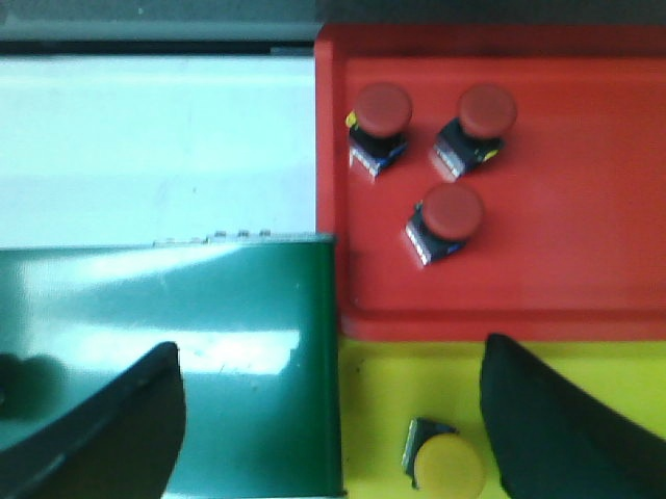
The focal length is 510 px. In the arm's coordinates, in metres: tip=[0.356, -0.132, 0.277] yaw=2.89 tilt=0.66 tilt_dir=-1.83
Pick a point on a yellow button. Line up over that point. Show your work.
Yellow button: at (450, 472)
Where the gripper would land: (340, 388)
Error right in the picture ≈ 0.058 m
Error up in the picture ≈ -0.043 m
Picture right, in the arm's axes = (cos(yaw), sin(yaw)) = (cos(2.89), sin(2.89)) = (-0.969, 0.249)
Picture up, in the arm's axes = (-sin(yaw), cos(yaw)) = (-0.249, -0.969)
Move = error right · picture right + error up · picture up = 0.058 · (-0.969, 0.249) + (-0.043) · (-0.249, -0.969) = (-0.045, 0.056) m
Goal = tip + move = (0.356, -0.132) + (-0.045, 0.056) = (0.311, -0.076) m
Distance to move = √((-0.045)² + 0.056²) = 0.072 m
Lined up already (within 0.02 m)? 0.072 ≥ 0.02, so no
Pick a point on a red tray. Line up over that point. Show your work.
Red tray: at (565, 260)
Where the gripper would land: (340, 388)
Error right in the picture ≈ 0.166 m
Error up in the picture ≈ 0.088 m
Picture right, in the arm's axes = (cos(yaw), sin(yaw)) = (cos(2.89), sin(2.89)) = (-0.969, 0.249)
Picture up, in the arm's axes = (-sin(yaw), cos(yaw)) = (-0.249, -0.969)
Move = error right · picture right + error up · picture up = 0.166 · (-0.969, 0.249) + 0.088 · (-0.249, -0.969) = (-0.183, -0.044) m
Goal = tip + move = (0.356, -0.132) + (-0.183, -0.044) = (0.173, -0.176) m
Distance to move = √((-0.183)² + (-0.044)²) = 0.188 m
Lined up already (within 0.02 m)? 0.188 ≥ 0.02, so no
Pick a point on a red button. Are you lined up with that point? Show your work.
Red button: at (382, 108)
Where the gripper would land: (340, 388)
Error right in the picture ≈ 0.030 m
Error up in the picture ≈ 0.171 m
Picture right, in the arm's axes = (cos(yaw), sin(yaw)) = (cos(2.89), sin(2.89)) = (-0.969, 0.249)
Picture up, in the arm's axes = (-sin(yaw), cos(yaw)) = (-0.249, -0.969)
Move = error right · picture right + error up · picture up = 0.030 · (-0.969, 0.249) + 0.171 · (-0.249, -0.969) = (-0.072, -0.158) m
Goal = tip + move = (0.356, -0.132) + (-0.072, -0.158) = (0.284, -0.290) m
Distance to move = √((-0.072)² + (-0.158)²) = 0.174 m
Lined up (within 0.02 m)? 0.174 ≥ 0.02, so no
